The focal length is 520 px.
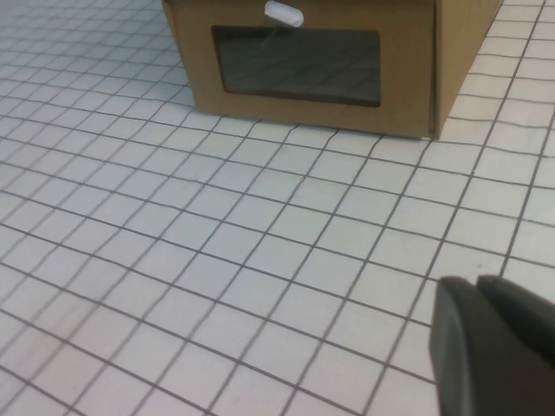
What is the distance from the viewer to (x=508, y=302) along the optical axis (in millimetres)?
100

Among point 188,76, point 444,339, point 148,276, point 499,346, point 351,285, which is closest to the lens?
point 499,346

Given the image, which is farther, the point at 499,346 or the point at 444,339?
the point at 444,339

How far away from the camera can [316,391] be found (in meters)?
0.35

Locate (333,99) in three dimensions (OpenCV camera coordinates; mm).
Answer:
(63, -115, 525)

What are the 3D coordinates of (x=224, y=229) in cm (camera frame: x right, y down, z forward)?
(-4.3, 1.4, 48.1)

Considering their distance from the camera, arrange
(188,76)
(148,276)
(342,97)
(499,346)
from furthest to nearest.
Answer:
(188,76) > (342,97) > (148,276) > (499,346)

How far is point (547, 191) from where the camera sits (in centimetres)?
43.1

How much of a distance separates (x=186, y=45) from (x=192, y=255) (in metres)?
0.24

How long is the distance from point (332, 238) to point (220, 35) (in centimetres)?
25.0

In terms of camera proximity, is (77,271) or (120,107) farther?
(120,107)

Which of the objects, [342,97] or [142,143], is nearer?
[342,97]

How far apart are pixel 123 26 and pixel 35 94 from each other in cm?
20.9

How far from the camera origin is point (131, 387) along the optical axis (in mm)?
381

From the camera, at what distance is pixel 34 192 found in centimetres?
59.1

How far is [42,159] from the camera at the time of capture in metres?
0.64

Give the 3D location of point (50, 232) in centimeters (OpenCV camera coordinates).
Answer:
(-22.2, 1.9, 53.3)

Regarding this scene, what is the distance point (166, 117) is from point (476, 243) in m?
0.40

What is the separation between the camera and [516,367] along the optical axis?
0.254 feet

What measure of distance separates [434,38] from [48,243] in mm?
402

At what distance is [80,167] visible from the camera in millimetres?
608

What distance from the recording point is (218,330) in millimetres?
401

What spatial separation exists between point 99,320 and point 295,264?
0.550ft
